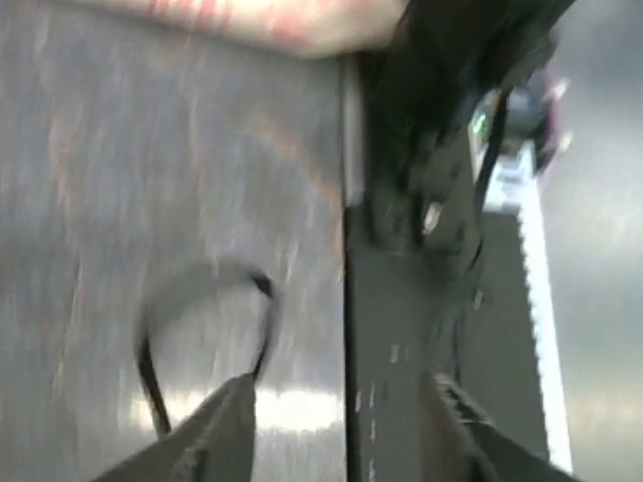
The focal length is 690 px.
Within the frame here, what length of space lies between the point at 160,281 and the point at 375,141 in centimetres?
15.1

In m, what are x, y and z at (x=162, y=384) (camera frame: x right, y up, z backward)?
(-0.076, -0.069, -0.327)

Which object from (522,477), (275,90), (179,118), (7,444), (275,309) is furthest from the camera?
(275,90)

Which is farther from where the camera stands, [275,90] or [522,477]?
[275,90]

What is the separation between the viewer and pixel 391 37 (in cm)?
42.2

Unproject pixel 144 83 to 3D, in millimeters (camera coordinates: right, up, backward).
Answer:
(-96, 85, -387)

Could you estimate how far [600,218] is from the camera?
44.5 centimetres

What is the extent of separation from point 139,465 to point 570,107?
44.5cm

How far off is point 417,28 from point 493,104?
10.1 cm

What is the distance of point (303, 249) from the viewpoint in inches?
14.82

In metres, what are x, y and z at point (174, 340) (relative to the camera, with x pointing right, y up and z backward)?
(-0.072, -0.049, -0.337)

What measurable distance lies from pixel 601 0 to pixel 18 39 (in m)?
0.41

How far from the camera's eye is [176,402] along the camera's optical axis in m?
0.33

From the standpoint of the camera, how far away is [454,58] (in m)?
0.33

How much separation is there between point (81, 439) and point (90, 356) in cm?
3.8

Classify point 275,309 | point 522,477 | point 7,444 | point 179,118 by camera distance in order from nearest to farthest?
point 522,477 < point 7,444 < point 275,309 < point 179,118

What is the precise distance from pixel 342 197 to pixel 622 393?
20.5 cm

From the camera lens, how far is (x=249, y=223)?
373 millimetres

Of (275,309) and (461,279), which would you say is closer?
(275,309)

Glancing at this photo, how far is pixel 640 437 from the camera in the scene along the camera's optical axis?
0.39m

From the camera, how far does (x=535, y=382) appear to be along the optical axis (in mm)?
382

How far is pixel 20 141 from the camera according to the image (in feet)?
1.16
